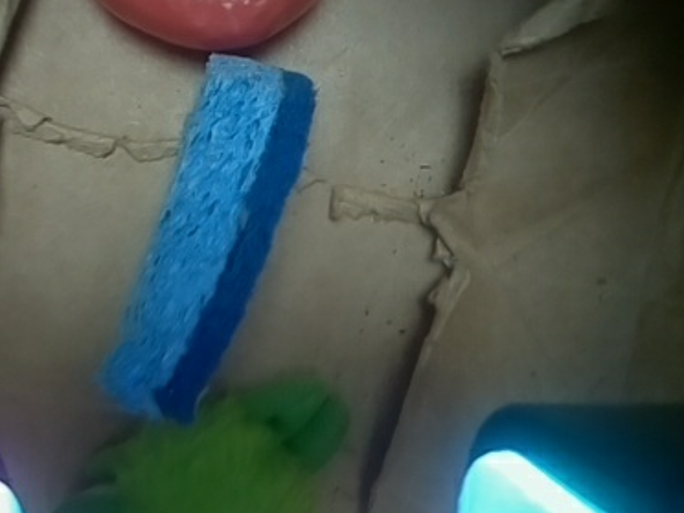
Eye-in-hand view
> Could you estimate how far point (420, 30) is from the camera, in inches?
Maybe 4.4 in.
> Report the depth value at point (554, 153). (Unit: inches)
The depth is 4.6 in.
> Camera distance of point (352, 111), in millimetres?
111 mm.
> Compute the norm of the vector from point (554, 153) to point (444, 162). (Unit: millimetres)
Around 20 mm, point to point.
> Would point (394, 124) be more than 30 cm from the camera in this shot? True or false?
false
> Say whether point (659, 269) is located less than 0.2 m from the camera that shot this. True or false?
true
